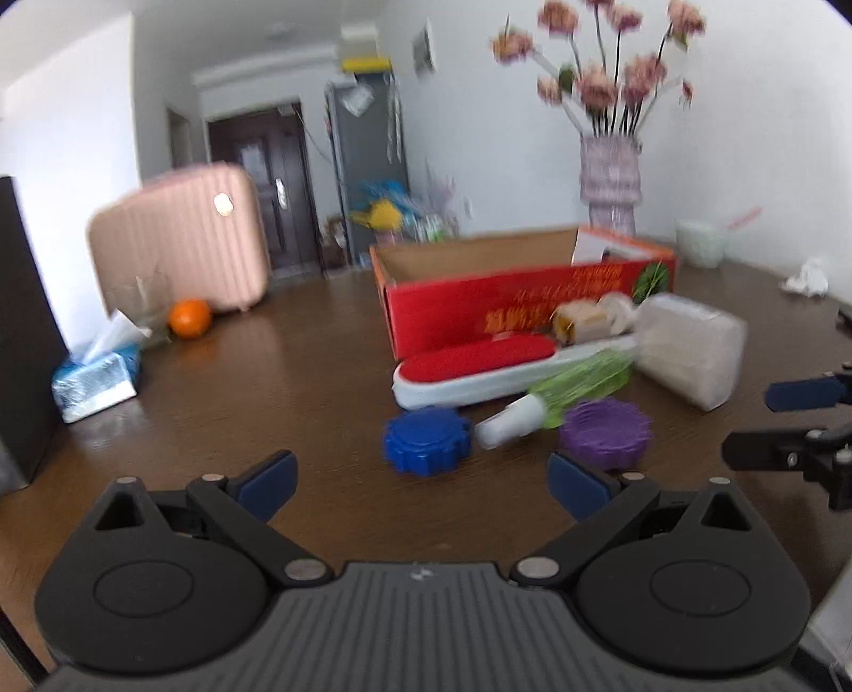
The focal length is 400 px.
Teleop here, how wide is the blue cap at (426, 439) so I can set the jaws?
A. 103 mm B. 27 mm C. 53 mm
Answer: C
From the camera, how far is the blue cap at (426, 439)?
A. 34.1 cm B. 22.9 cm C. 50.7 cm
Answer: B
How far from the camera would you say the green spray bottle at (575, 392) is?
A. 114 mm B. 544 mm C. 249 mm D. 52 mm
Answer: C
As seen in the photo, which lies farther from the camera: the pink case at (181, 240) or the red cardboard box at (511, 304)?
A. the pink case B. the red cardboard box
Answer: A
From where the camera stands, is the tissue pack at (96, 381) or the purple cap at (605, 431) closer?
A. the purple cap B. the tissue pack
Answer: A
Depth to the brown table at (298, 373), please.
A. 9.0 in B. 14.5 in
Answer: B
